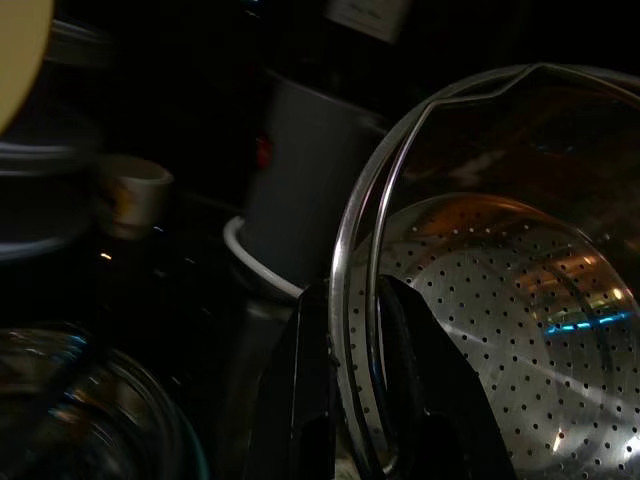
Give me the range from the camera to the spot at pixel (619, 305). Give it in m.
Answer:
0.164m
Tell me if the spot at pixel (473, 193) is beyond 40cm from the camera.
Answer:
no
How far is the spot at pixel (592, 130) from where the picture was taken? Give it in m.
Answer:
0.128m
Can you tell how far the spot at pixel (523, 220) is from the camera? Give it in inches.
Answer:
6.5in
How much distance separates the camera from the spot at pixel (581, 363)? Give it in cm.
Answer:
15.6cm
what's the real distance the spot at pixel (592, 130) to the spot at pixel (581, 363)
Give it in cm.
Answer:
9.0cm
